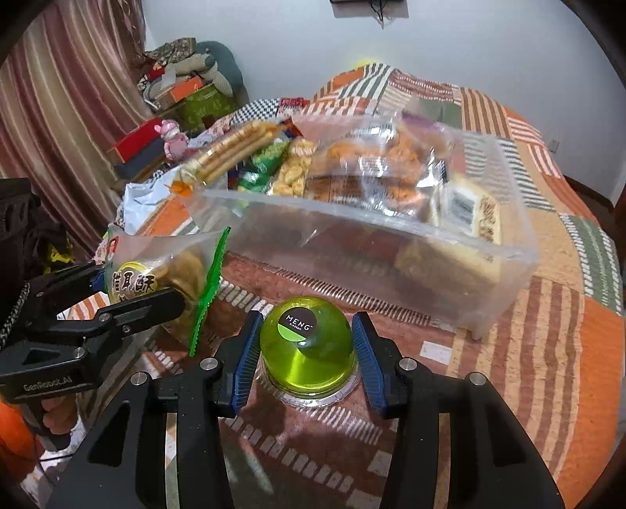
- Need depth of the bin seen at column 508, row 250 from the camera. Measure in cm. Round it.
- 7 centimeters
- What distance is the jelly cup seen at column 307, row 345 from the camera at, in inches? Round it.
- 4 inches
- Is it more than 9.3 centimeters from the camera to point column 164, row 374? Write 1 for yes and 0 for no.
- 1
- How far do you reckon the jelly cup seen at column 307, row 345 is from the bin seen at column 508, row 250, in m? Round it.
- 0.09 meters
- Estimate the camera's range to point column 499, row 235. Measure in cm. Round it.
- 11 centimeters
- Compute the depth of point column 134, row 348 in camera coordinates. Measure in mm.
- 157 millimeters
